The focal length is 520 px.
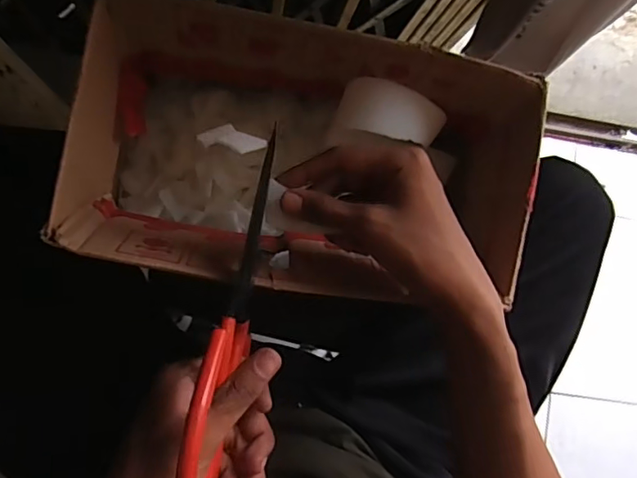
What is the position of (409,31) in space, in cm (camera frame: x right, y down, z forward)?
(13.4, -30.8, 78.0)

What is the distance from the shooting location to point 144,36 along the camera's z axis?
14.73 inches

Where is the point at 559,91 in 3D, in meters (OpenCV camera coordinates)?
(0.523, -0.321, 1.155)

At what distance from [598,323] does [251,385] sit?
1247mm

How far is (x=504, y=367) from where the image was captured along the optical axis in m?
0.30

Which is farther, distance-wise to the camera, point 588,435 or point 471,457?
point 588,435

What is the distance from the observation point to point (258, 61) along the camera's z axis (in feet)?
1.29

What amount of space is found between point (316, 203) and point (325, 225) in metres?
0.01

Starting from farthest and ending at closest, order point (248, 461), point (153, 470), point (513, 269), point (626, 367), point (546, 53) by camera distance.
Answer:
point (626, 367), point (546, 53), point (513, 269), point (248, 461), point (153, 470)

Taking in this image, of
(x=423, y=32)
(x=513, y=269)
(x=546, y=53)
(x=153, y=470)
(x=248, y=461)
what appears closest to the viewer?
(x=153, y=470)

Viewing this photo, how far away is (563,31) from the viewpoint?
1.450ft

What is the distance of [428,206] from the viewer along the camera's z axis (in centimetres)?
30.3

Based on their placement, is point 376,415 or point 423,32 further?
point 423,32

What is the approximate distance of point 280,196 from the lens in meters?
0.33

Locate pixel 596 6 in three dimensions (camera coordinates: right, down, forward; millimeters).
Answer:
(220, -185, 421)

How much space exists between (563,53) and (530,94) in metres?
0.12

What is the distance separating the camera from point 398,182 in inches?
12.20

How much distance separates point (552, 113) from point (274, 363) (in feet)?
3.58

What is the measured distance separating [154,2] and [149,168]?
0.582 feet

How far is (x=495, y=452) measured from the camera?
1.023ft

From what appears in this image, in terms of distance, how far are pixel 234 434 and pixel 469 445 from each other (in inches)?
5.67

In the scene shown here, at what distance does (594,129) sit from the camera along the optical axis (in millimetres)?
1197

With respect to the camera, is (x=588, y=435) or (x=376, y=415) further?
(x=588, y=435)
